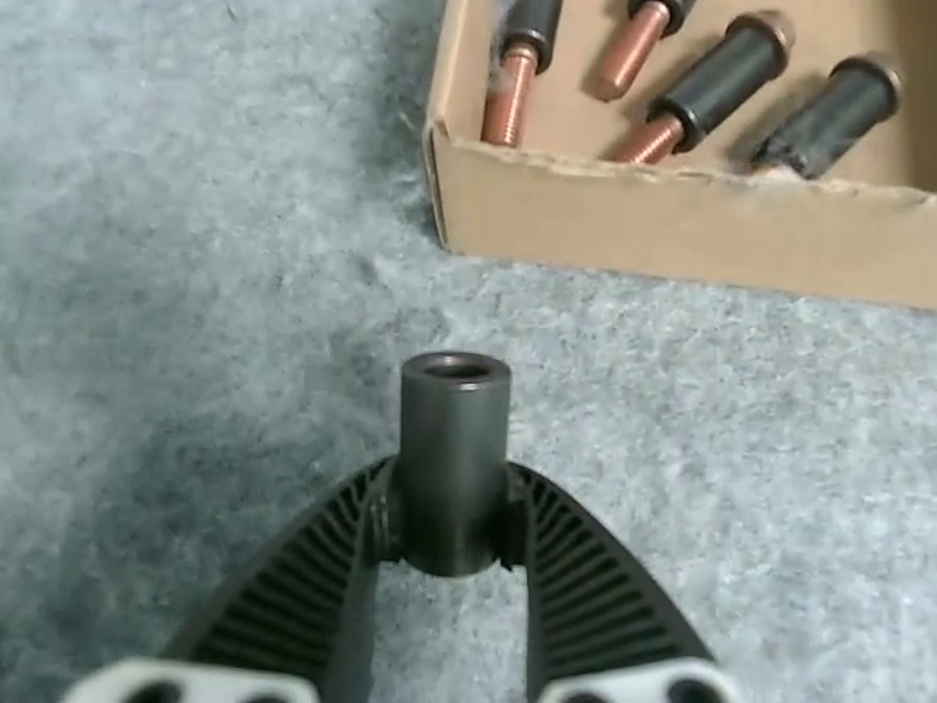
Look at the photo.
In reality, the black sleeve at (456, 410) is 1.8 cm wide.
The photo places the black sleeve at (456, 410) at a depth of 10.4 cm.
